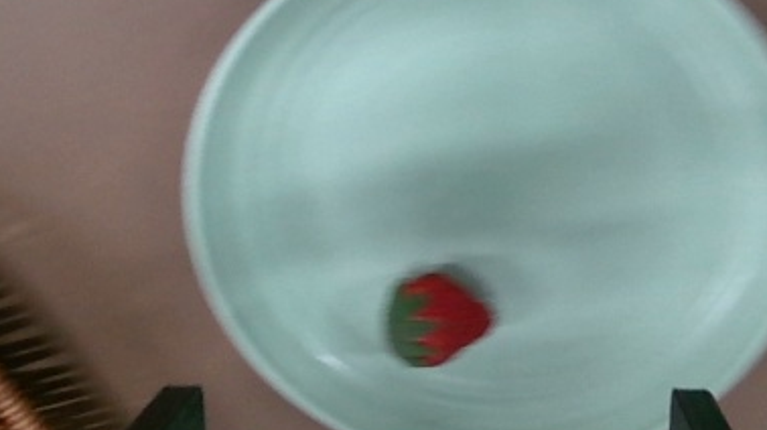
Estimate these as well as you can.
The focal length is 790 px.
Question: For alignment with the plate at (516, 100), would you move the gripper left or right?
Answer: right

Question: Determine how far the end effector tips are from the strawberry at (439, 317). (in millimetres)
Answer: 97 mm

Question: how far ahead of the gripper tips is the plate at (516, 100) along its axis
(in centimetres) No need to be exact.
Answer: 10 cm

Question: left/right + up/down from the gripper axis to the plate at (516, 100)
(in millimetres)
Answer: 19 mm to the right and 56 mm up

